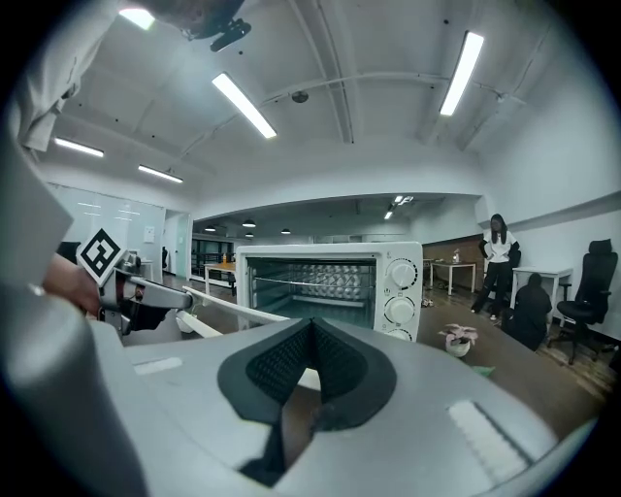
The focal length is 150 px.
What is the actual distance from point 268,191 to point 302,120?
5.481 feet

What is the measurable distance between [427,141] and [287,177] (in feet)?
9.648

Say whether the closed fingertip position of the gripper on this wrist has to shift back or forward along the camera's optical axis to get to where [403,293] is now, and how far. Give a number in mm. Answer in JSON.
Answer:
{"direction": "forward", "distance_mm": 114}

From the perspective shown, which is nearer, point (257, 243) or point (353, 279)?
point (353, 279)

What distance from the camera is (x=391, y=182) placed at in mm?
2363

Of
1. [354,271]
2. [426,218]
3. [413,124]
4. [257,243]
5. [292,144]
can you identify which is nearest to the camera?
[354,271]

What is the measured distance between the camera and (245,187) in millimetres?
3430

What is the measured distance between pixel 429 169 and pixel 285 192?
2.926 m

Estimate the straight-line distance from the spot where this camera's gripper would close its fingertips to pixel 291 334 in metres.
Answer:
0.025

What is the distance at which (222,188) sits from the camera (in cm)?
372.3

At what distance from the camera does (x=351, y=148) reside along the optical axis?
2586 millimetres

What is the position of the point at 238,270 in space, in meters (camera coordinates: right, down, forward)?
(-0.196, 0.064, 0.365)

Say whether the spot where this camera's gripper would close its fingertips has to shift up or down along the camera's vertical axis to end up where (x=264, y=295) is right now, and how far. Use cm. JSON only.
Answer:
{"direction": "down", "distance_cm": 9.7}

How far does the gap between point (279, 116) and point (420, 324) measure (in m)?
3.282

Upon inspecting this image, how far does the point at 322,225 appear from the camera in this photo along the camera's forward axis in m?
4.464

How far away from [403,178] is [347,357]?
10.036 feet

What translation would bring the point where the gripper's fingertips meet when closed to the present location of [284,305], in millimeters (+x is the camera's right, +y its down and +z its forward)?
(-87, 155, 385)

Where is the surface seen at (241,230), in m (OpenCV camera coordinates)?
(-2.500, -0.560, 4.896)

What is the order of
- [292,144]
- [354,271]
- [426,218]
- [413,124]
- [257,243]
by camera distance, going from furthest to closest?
1. [257,243]
2. [426,218]
3. [292,144]
4. [413,124]
5. [354,271]

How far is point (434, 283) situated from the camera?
142.54 inches

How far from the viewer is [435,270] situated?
148.34 inches

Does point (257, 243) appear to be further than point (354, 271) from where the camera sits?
Yes

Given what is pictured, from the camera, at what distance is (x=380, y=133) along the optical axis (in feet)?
7.530

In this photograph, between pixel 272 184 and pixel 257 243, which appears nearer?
pixel 272 184

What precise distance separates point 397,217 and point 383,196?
1955 millimetres

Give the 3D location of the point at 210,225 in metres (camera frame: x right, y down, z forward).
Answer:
(-3.784, -0.770, 4.811)

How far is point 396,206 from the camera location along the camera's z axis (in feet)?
12.809
